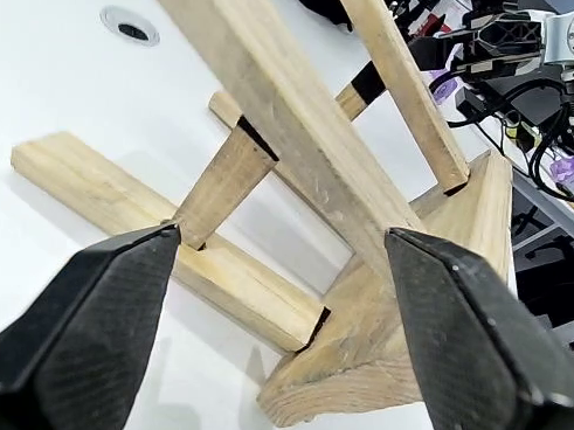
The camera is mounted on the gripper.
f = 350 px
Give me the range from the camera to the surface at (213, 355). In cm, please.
21.9 centimetres
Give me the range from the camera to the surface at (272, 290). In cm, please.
23.8 centimetres
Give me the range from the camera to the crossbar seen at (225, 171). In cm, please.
18.6 centimetres
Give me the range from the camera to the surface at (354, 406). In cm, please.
17.1 centimetres
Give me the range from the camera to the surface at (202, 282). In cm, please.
22.3 centimetres
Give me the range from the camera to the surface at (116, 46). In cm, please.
35.1 centimetres
